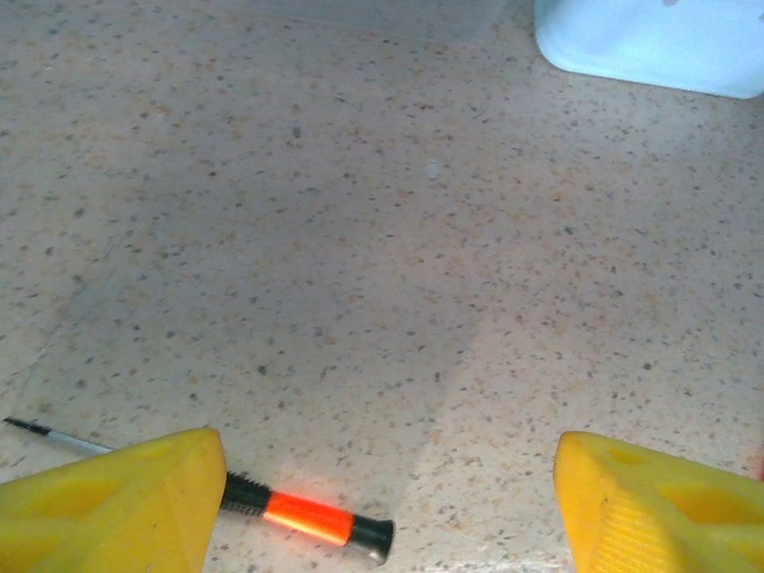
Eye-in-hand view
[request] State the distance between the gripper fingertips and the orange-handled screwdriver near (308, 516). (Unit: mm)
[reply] Around 96 mm.
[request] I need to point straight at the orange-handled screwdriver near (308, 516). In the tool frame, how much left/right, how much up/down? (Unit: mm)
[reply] 29 mm left; 80 mm down.
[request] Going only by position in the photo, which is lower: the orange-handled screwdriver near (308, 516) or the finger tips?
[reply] The orange-handled screwdriver near (308, 516).
